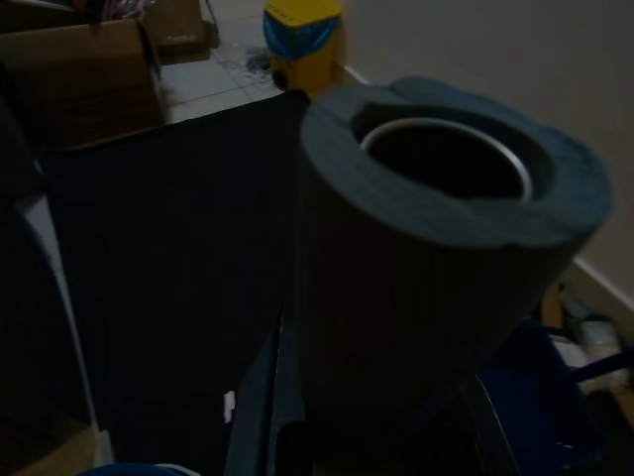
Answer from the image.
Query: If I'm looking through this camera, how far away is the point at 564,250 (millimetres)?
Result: 44
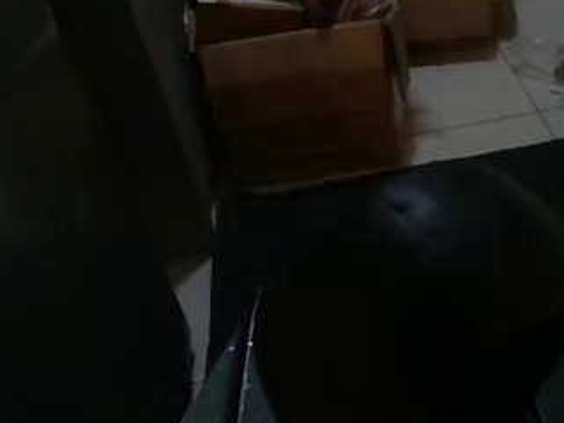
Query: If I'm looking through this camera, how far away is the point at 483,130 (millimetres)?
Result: 1377
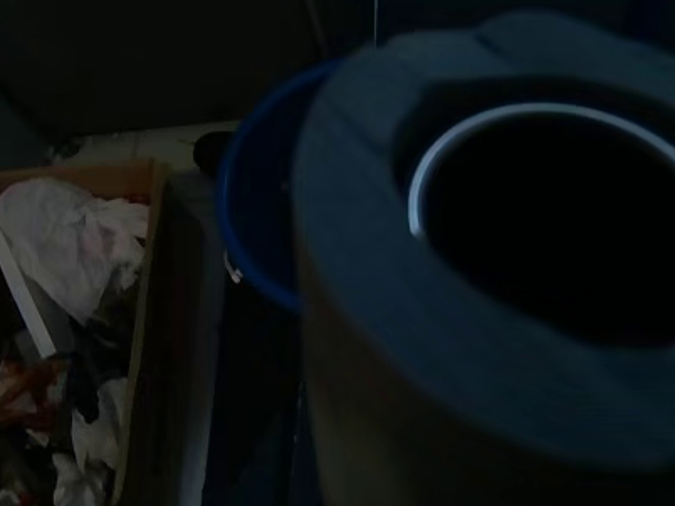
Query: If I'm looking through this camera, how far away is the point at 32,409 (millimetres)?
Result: 759
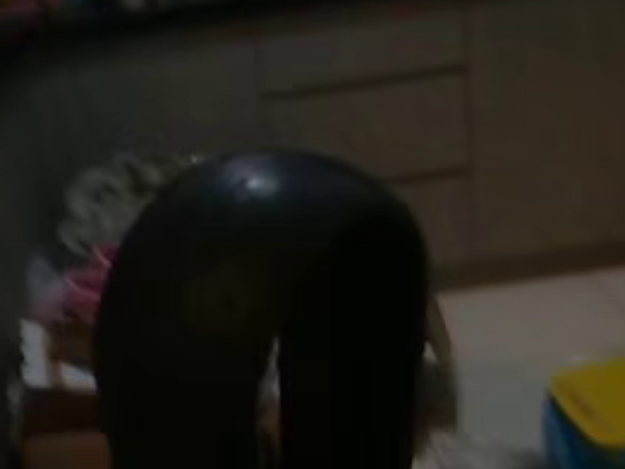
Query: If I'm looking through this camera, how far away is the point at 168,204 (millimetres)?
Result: 65
